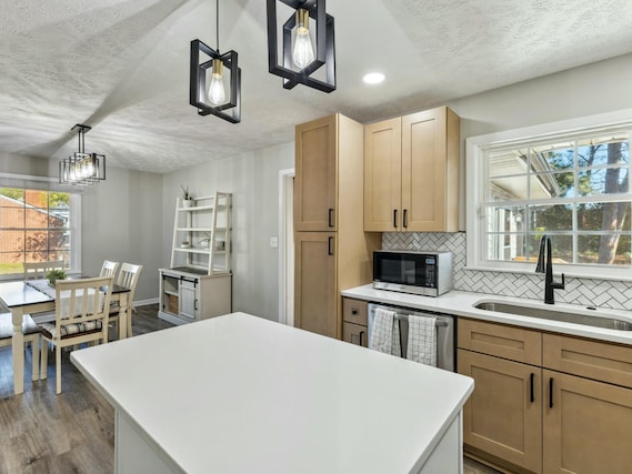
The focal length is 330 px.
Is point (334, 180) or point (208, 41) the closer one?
point (208, 41)

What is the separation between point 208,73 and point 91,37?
65 centimetres

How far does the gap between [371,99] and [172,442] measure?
2.61 m

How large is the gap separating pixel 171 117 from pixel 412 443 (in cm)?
323

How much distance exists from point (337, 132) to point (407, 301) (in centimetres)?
134

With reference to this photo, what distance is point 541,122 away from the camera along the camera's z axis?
7.43 ft

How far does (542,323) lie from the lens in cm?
173

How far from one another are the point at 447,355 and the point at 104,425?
238 centimetres

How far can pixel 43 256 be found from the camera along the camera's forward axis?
4.79 m

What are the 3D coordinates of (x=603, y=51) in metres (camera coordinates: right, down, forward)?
(1.67, -1.08, 1.93)

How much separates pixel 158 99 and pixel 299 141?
117 centimetres

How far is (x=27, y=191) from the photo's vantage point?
4632 mm

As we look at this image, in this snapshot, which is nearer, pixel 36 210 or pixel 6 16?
pixel 6 16

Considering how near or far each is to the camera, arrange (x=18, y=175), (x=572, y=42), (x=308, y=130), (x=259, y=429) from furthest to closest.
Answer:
(x=18, y=175) > (x=308, y=130) > (x=572, y=42) > (x=259, y=429)

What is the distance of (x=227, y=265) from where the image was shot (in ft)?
15.6

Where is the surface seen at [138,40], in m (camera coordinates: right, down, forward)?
(-0.99, -1.09, 1.85)

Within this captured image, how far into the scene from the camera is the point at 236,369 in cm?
110

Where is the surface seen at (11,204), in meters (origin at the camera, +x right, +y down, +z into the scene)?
(-4.12, -0.44, 4.52)

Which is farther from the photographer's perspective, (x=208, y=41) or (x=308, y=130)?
(x=308, y=130)

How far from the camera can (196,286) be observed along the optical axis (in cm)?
442

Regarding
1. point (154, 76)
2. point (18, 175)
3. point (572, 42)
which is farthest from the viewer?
point (18, 175)

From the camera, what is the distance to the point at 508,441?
185 cm

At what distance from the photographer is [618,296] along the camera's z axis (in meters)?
2.00
